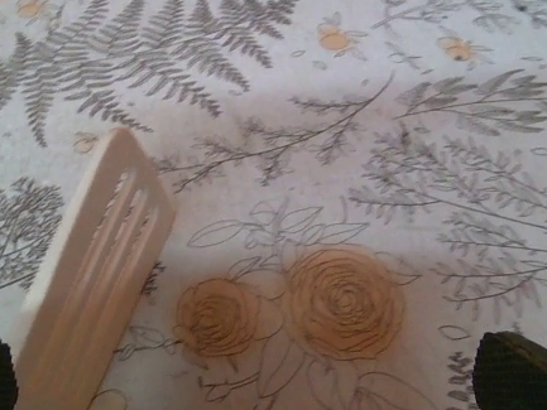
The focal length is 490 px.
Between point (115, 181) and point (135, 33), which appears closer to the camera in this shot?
point (115, 181)

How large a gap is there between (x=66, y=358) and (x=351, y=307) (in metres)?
0.09

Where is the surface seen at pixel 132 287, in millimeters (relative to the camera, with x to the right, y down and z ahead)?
(-44, 26, 152)

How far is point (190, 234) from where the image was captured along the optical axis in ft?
0.56

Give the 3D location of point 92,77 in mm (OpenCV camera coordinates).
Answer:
(-80, -57, 212)

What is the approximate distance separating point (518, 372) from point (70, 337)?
100mm

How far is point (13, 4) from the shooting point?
9.40 inches

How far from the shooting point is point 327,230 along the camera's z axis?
0.576 feet

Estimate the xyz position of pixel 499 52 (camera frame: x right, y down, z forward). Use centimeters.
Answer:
(10.4, -7.1, 23.4)

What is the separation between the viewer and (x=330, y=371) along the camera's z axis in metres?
0.15

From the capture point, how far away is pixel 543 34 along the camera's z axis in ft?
0.80

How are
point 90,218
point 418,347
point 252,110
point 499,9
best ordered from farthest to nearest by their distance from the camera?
1. point 499,9
2. point 252,110
3. point 418,347
4. point 90,218

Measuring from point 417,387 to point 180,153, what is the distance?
0.381ft

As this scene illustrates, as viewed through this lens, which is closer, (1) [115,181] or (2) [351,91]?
(1) [115,181]

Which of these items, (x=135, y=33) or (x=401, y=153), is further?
(x=135, y=33)

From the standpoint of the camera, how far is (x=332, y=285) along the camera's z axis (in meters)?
0.16

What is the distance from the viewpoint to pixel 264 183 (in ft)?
0.61

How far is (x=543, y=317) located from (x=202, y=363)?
109 mm

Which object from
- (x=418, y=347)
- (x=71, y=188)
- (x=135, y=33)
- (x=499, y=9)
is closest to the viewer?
(x=418, y=347)

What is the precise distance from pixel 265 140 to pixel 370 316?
0.08 m

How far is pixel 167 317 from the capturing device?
0.15m

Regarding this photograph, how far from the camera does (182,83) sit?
212mm

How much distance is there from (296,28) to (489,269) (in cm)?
13.9
